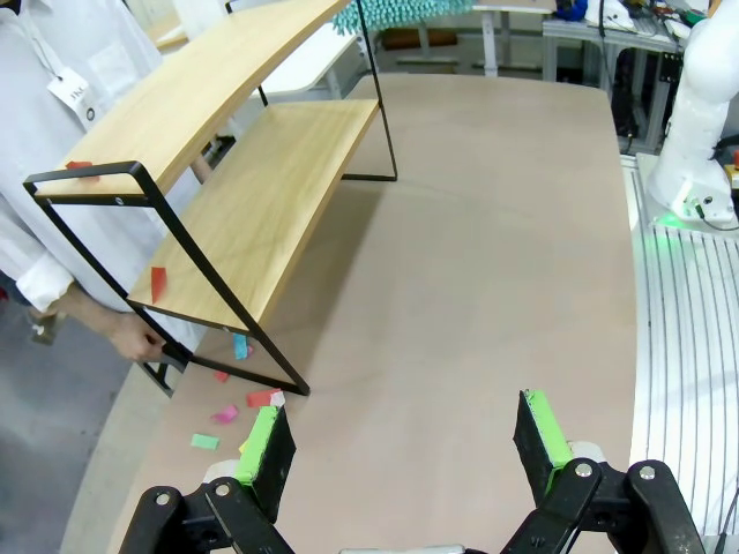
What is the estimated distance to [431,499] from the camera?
1.338ft

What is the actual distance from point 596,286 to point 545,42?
1532mm

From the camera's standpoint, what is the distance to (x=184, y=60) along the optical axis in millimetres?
401

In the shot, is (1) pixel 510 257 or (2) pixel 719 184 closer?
(1) pixel 510 257

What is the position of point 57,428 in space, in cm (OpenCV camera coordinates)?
(-154.3, 70.0, 152.7)

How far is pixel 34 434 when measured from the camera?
1520 mm

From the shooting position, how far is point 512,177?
66.9 cm

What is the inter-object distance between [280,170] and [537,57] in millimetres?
2951

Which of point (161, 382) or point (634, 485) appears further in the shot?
point (161, 382)

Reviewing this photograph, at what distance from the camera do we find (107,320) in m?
0.640

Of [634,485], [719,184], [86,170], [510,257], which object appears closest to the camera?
[634,485]

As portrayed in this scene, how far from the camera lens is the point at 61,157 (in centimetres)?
48.1

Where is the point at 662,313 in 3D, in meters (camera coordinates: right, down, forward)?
(0.503, 0.051, 0.616)

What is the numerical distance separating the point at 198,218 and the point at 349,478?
0.369 metres

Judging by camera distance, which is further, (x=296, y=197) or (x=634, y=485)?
(x=296, y=197)

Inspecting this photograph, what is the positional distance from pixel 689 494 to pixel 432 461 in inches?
16.35

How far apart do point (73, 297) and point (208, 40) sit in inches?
18.98

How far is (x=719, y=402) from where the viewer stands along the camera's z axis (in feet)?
1.627

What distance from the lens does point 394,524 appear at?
1.305ft

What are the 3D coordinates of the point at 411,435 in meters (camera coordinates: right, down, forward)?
(0.041, 0.172, 0.455)

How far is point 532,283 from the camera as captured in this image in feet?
1.777

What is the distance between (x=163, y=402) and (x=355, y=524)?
1424 millimetres

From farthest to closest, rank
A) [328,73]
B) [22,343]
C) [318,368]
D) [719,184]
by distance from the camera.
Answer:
[22,343]
[328,73]
[719,184]
[318,368]
